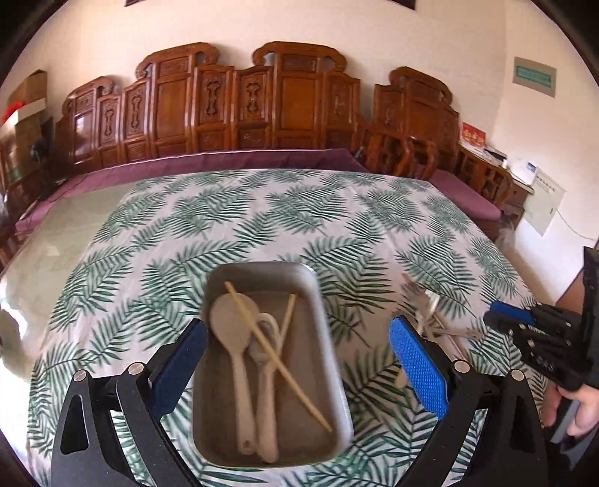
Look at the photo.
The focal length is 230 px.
1. Work out how far the surface at (130, 295) is from the camera's viewpoint. Measure in cm. A rough figure will do. Leave out the unit.
26
2. Work out how far the white spoon at (268, 378) is from the camera's viewpoint. Measure in cm. A rough figure will do. Leave out the unit.
20
3. Work out how far the pale rice paddle at (234, 330) is from the camera's viewpoint. Measure in cm. A rough figure will do. Leave out the unit.
22
4. Work out how far the surface at (112, 244) is from the camera's viewpoint. Measure in cm. A rough figure will do. Leave out the unit.
33
5. Work out how far the surface at (134, 110) is from the camera's viewpoint. Measure in cm. A rough figure will do. Leave out the unit.
86
6. Work out how far the metal tray at (318, 299) is from the camera's viewpoint. Measure in cm. A rough figure will do. Leave out the unit.
23
